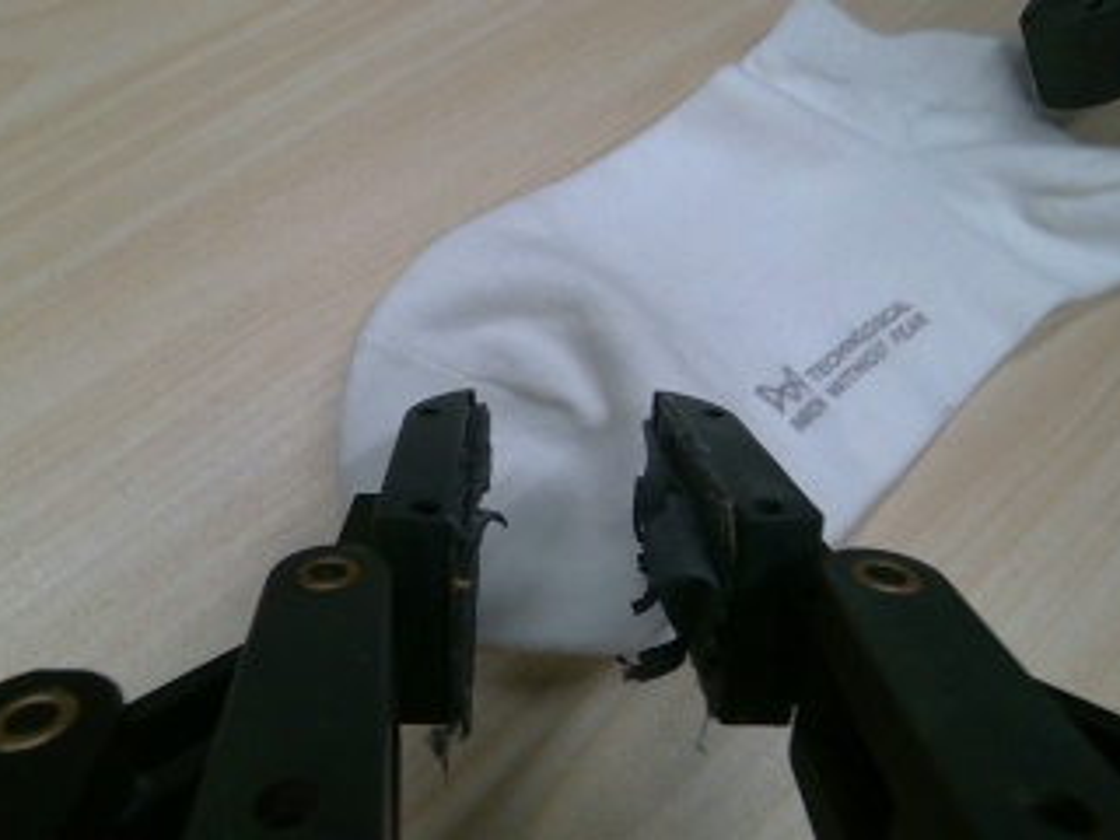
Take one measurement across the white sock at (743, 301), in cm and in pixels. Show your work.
True size ~ 8.3 cm
Edges: (614, 155), (897, 475)
Size in the image = sqrt((897 - 614)**2 + (475 - 155)**2) = 427 px
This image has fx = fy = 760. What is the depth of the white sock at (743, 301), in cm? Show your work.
Distance from the camera = focal length * true size / size in the image = 760 * 8.3 / 427 = 14.8 cm
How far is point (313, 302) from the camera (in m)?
0.13
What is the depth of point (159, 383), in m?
0.12
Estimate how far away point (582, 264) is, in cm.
13.3
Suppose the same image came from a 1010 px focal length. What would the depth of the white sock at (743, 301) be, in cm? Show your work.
Distance from the camera = focal length * true size / size in the image = 1010 * 8.3 / 427 = 19.6 cm
